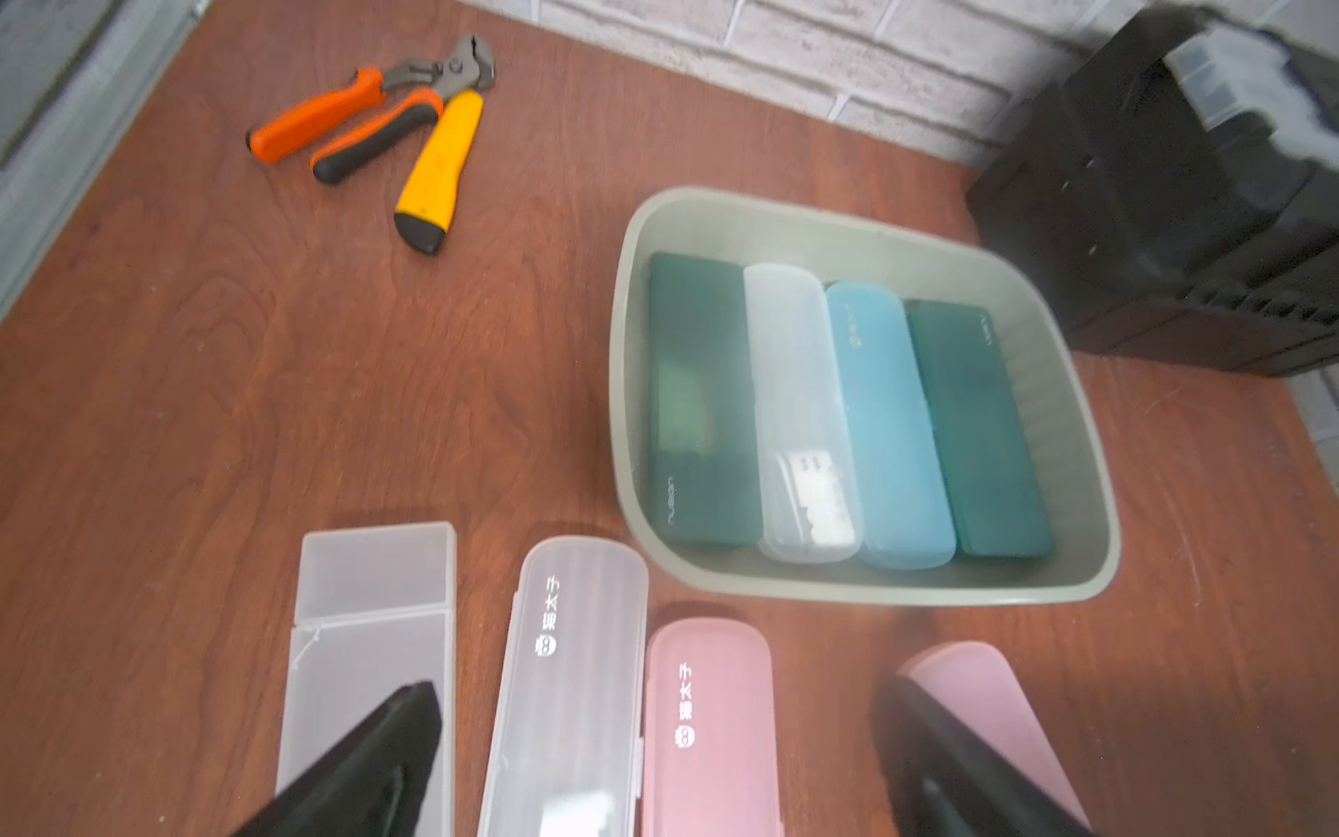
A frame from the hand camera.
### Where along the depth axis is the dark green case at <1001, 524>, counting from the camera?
33.3 centimetres.

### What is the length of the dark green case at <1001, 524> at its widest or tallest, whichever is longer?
19.2 centimetres.

